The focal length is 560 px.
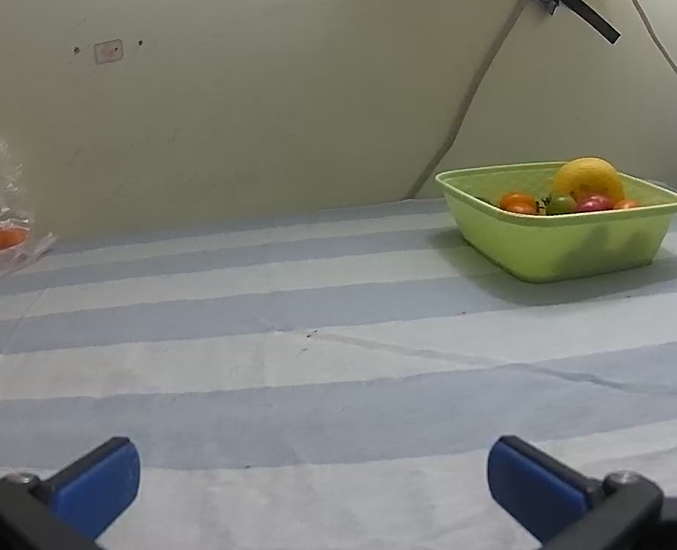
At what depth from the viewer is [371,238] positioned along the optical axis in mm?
521

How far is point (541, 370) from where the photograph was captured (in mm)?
296

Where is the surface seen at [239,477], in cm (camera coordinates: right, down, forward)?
(-4.6, 9.3, 24.4)

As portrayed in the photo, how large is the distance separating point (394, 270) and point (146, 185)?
1.152ft

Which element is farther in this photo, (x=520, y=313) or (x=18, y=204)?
(x=18, y=204)

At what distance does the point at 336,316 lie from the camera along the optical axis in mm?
377

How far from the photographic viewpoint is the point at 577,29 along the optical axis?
59.8cm

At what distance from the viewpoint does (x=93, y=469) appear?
0.106 metres

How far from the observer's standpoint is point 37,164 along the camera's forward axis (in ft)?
1.990

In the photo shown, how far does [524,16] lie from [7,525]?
2.247 ft

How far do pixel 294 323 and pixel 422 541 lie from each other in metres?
0.197

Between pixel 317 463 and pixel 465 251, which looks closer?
pixel 317 463

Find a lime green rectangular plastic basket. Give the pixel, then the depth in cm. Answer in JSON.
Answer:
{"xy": [562, 230], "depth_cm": 36.0}

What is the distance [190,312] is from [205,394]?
0.361 feet

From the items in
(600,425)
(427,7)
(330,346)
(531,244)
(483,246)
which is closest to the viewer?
(600,425)

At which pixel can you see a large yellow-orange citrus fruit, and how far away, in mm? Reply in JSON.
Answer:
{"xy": [589, 178], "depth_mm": 440}

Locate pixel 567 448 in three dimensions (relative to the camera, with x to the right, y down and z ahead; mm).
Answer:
(108, 80, 237)

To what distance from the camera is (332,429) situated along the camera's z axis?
271 millimetres

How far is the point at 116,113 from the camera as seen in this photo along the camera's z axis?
0.597m
